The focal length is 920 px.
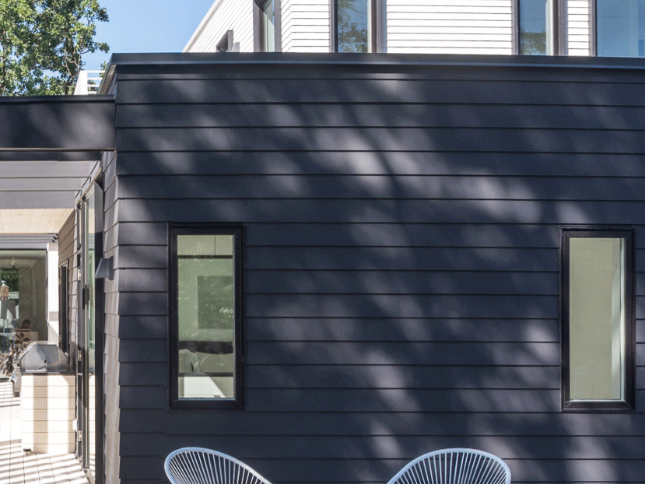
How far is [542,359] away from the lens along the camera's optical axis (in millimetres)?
5915

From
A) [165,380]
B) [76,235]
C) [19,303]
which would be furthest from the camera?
[19,303]

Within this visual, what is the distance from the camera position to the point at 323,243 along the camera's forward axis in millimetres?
5667

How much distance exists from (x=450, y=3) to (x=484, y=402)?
5714 mm

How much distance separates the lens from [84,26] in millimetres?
19497

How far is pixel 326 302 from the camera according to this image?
5.64 meters

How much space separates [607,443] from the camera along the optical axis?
19.5 ft

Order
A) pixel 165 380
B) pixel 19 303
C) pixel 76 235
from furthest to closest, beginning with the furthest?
pixel 19 303
pixel 76 235
pixel 165 380

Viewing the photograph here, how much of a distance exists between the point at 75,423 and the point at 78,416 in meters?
0.62

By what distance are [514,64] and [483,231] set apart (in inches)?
39.1

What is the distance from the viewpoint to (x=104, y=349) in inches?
237

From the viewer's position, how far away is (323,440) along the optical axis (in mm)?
5544

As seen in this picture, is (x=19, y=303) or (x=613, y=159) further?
(x=19, y=303)

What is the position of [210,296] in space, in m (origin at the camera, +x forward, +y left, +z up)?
(5.55, 0.68, -0.33)

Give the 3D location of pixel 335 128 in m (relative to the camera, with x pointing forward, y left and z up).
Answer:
(5.72, -0.05, 0.67)

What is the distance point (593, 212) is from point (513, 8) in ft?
16.5

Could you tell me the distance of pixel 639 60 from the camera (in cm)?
599

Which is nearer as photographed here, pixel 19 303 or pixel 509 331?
pixel 509 331

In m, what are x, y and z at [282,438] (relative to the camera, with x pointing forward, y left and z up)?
(5.50, 0.25, -1.17)

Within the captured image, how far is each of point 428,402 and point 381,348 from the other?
1.41 ft

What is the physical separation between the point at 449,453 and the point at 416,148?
5.93 ft

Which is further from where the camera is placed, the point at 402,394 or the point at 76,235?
the point at 76,235

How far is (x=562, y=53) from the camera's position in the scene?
10.6m
